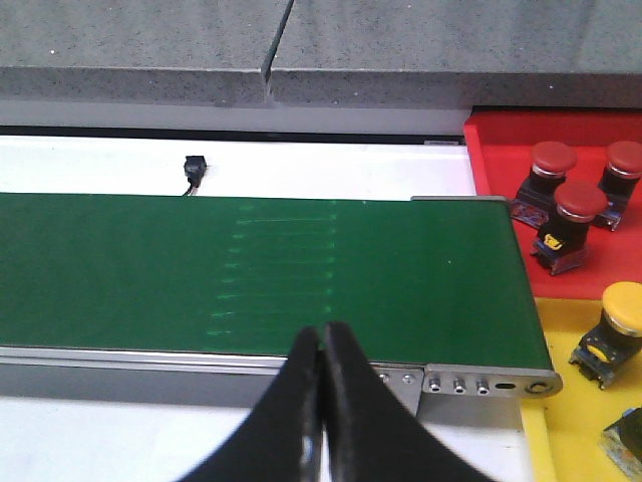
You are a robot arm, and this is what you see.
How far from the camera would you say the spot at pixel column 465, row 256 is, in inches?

14.2 inches, roughly.

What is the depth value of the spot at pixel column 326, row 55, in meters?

It's 0.528 meters away.

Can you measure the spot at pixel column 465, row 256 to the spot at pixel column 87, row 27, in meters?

Around 0.527 meters, point to point.

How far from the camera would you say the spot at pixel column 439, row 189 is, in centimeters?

Depth: 51.6 centimeters.

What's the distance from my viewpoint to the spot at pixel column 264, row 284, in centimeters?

Close to 34.9 centimeters.

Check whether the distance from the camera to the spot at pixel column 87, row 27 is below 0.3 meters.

No.

